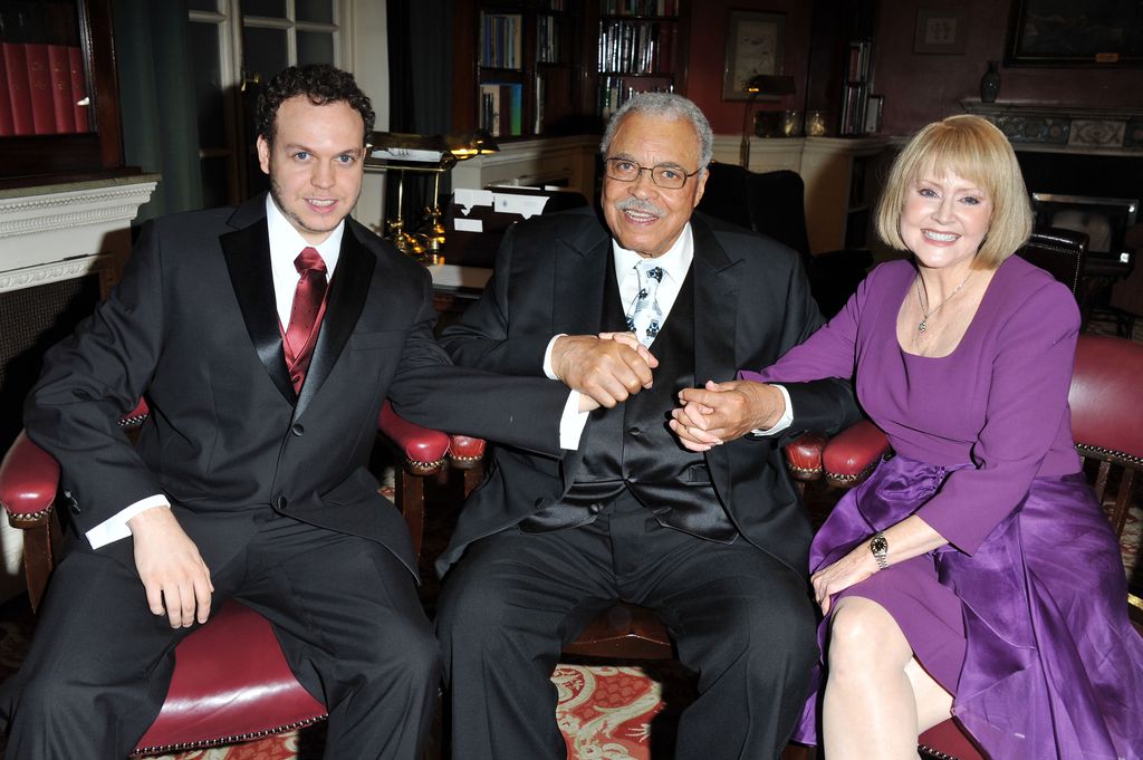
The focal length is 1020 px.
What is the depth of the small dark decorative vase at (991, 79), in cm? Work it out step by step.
Edge pixels: (992, 60), (988, 103)
Physical size ≈ 33.8 cm
Size in the image = √((992 − 988)² + (103 − 60)²) = 43 px
Depth = focal length × physical size / size in the image = 1020 × 33.8 / 43 = 801.8 cm
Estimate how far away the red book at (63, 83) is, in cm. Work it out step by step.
Edge pixels: (57, 46), (66, 133)
Physical size ≈ 22.1 cm
Size in the image = √((66 − 57)² + (133 − 46)²) = 87 px
Depth = focal length × physical size / size in the image = 1020 × 22.1 / 87 = 259.1 cm
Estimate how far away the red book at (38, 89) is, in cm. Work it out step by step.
Edge pixels: (35, 44), (45, 134)
Physical size ≈ 22.5 cm
Size in the image = √((45 − 35)² + (134 − 44)²) = 91 px
Depth = focal length × physical size / size in the image = 1020 × 22.5 / 91 = 252.2 cm
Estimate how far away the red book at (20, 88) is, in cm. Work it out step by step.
Edge pixels: (12, 43), (24, 135)
Physical size ≈ 22.4 cm
Size in the image = √((24 − 12)² + (135 − 43)²) = 93 px
Depth = focal length × physical size / size in the image = 1020 × 22.4 / 93 = 245.7 cm
